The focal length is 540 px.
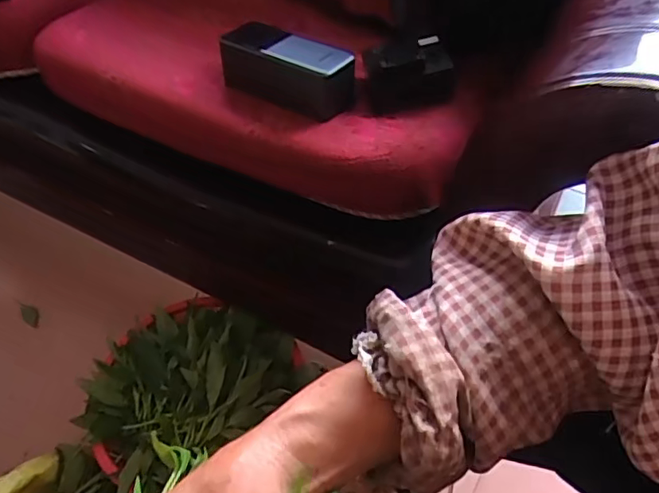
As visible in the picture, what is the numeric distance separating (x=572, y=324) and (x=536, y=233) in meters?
0.055

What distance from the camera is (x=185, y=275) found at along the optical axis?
711mm

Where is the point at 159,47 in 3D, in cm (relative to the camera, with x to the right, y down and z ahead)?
(-18.5, -21.7, 58.4)

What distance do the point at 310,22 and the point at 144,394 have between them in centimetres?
48.4

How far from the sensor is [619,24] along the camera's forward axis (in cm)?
30.9

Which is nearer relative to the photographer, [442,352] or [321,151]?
[442,352]

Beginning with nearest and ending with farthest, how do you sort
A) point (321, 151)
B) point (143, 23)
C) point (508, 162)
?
1. point (508, 162)
2. point (321, 151)
3. point (143, 23)

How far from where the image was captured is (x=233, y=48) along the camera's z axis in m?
0.506

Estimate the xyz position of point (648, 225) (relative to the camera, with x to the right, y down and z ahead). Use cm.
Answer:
(15.4, -1.0, 26.0)

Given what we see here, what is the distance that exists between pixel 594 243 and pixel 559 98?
8.6 cm

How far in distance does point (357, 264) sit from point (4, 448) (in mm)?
1048

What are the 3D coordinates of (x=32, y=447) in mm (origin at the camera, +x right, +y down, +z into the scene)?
(-652, 441, 1181)

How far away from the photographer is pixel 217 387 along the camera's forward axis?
0.606 meters

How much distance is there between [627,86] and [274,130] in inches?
11.64

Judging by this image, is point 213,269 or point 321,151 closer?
point 321,151

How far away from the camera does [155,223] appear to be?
0.661 m

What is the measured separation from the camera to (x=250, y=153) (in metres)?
0.502

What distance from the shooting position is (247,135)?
1.614ft

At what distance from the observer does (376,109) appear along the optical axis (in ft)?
1.669

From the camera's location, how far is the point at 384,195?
485mm

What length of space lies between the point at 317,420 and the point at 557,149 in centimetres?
19.9

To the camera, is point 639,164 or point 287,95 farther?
point 287,95

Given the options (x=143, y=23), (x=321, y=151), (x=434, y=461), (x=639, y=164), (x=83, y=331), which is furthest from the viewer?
(x=83, y=331)
